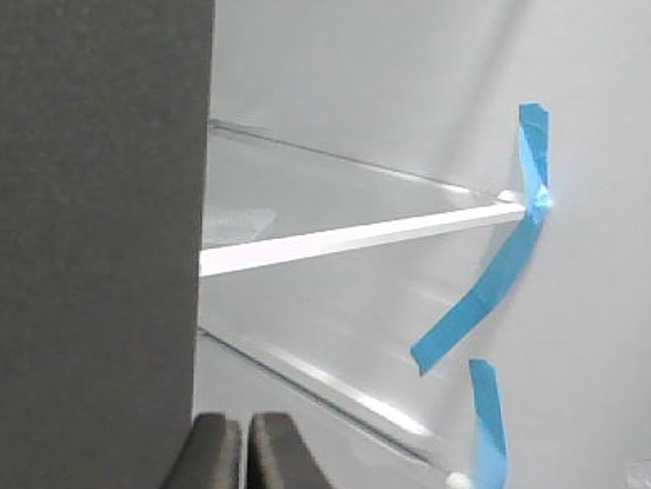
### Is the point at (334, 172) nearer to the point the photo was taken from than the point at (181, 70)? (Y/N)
N

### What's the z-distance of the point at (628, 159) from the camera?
18.1 in

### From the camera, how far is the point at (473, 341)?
21.4 in

